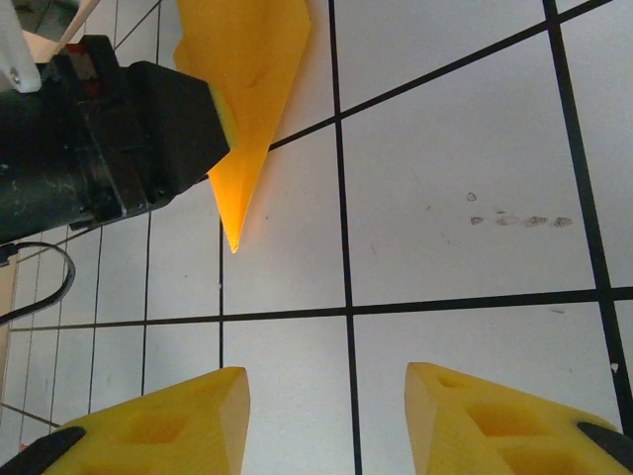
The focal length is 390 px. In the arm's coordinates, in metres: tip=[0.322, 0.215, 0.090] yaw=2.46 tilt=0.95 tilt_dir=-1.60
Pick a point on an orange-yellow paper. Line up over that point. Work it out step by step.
Orange-yellow paper: pixel (242, 47)
Spot straight below the gripper: (455, 364)
Gap right in the picture ≈ -0.107 m
Gap up in the picture ≈ 0.191 m
Picture right, in the arm's axes = (cos(yaw), sin(yaw)) = (cos(2.46), sin(2.46)) = (-0.777, 0.630)
Picture up, in the arm's axes = (-sin(yaw), cos(yaw)) = (-0.630, -0.777)
Move = gap right × picture right + gap up × picture up = -0.107 × (-0.777, 0.630) + 0.191 × (-0.630, -0.777) = (-0.037, -0.216) m
Goal = tip + move = (0.322, 0.215) + (-0.037, -0.216) = (0.285, -0.001) m
Length of the move = √((-0.037)² + (-0.216)²) = 0.219 m
Lined up to begin with (within 0.02 m)? 0.219 ≥ 0.02, so no
